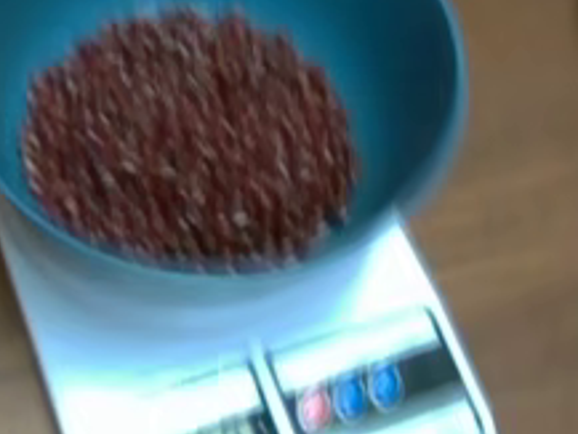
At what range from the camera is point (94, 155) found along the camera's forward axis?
1.030 ft

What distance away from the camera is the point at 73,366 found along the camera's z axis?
0.304 metres

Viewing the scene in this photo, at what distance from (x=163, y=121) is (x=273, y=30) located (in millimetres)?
67

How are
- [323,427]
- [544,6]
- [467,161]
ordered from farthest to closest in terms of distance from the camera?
[544,6], [467,161], [323,427]

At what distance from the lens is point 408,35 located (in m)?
0.324

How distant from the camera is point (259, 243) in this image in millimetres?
311

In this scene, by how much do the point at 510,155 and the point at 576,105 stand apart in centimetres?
4.6

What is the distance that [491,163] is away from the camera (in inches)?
16.26

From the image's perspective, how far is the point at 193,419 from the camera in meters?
0.310

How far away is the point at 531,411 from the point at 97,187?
19.1 centimetres

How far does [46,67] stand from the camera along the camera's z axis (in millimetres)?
329

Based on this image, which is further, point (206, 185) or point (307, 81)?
point (307, 81)

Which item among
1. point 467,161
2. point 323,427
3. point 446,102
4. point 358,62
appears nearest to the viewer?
point 446,102

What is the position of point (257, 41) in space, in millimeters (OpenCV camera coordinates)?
(-14, -70, 354)

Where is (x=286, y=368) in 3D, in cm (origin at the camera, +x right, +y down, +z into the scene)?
(-0.2, 5.6, 32.6)

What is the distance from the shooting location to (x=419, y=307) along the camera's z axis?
350mm

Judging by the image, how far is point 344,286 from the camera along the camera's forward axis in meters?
0.345

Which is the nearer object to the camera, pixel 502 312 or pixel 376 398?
pixel 376 398

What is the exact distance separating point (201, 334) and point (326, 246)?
55 mm

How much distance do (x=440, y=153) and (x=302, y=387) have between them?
10.0 centimetres

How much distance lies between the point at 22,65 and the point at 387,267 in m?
0.162

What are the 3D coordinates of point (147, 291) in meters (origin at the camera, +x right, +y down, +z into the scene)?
(-0.047, 0.025, 0.286)

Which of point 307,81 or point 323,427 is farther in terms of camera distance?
point 307,81
